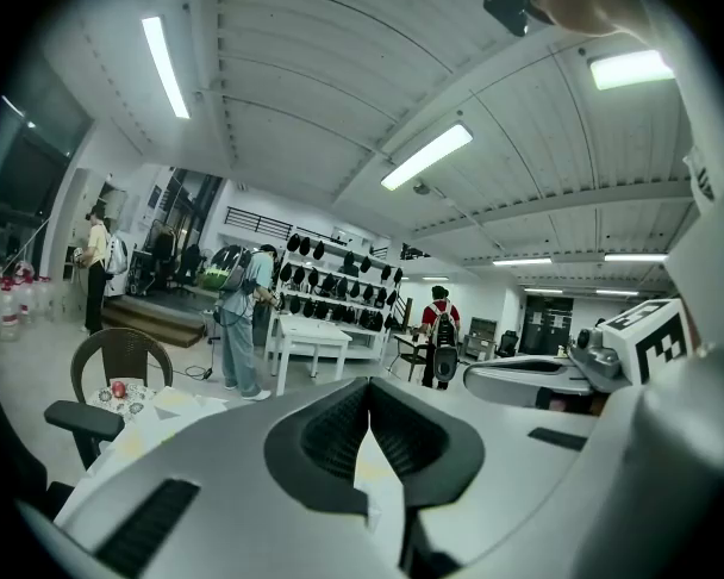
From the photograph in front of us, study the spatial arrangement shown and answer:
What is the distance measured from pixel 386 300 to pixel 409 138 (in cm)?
237.0

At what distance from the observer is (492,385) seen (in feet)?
0.366

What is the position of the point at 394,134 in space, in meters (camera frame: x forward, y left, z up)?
(1.423, -0.312, 1.525)

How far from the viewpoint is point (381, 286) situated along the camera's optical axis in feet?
9.875

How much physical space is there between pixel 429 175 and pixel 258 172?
107.70 inches

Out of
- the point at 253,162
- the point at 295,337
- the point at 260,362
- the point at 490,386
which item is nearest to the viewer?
the point at 490,386

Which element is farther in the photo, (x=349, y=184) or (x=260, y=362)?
(x=349, y=184)

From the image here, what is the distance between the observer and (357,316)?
2.886m

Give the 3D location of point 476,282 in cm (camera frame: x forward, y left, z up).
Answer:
(465.4, -330.3, 18.9)

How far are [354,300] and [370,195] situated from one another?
5.854ft

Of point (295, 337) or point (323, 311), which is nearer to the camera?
point (295, 337)

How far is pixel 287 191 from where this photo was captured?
2.805 metres

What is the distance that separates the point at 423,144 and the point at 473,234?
238.8 centimetres

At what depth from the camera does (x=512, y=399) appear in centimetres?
9.8

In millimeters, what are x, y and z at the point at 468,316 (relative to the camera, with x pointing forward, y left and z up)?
(4683, -3051, -773)

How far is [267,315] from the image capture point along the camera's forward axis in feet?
9.065

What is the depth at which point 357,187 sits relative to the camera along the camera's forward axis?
266.0cm

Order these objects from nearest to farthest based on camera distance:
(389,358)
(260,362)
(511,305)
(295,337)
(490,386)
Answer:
(490,386) → (295,337) → (260,362) → (389,358) → (511,305)

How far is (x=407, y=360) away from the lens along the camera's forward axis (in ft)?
8.921

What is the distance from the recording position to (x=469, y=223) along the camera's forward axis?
104.48 inches

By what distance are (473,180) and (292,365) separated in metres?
3.406

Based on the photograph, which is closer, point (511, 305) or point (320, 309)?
point (320, 309)

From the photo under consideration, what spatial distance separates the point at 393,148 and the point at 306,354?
285.9 cm
